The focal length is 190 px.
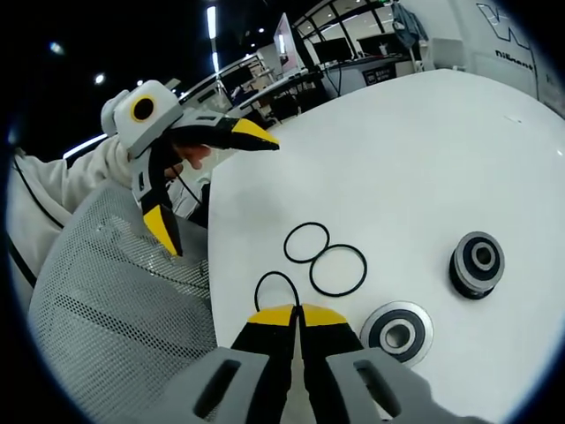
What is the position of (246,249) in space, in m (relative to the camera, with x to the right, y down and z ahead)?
(-0.048, 0.035, 0.195)

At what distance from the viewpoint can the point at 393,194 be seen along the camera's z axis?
15.8 centimetres

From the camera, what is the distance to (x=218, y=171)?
1.437ft

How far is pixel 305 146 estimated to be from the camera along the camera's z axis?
308 millimetres

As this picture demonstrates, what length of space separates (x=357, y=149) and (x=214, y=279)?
9.59 inches

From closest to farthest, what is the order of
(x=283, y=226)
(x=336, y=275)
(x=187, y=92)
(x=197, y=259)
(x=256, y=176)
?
1. (x=336, y=275)
2. (x=283, y=226)
3. (x=197, y=259)
4. (x=256, y=176)
5. (x=187, y=92)

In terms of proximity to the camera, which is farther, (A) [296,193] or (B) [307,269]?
(A) [296,193]

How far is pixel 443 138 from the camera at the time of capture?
173mm

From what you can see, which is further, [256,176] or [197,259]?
[256,176]

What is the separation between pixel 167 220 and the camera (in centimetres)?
13.2

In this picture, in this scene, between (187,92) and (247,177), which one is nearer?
(247,177)

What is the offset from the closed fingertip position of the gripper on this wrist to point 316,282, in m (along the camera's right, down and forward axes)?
(0.015, -0.012, 0.010)

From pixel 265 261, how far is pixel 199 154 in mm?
157

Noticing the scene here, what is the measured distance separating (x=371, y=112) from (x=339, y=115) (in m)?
0.07

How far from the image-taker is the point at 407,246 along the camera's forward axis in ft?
0.39

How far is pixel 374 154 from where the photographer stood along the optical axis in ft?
0.69

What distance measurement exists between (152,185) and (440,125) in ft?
1.25

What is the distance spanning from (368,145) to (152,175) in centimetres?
26.7

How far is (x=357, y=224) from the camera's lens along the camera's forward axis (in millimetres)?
155

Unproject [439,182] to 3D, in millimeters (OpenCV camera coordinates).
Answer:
(145, -34, 139)

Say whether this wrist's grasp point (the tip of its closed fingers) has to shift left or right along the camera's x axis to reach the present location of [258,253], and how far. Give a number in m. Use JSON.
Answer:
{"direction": "left", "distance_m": 0.037}

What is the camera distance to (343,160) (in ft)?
0.76

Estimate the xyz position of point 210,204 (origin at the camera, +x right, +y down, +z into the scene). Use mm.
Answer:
(-148, -23, 320)

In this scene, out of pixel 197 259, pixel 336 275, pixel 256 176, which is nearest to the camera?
pixel 336 275

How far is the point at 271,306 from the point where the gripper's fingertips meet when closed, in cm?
2.5

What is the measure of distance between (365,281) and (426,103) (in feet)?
1.26

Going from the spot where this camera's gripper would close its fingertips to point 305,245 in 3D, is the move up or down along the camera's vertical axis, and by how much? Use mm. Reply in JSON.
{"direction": "up", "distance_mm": 36}
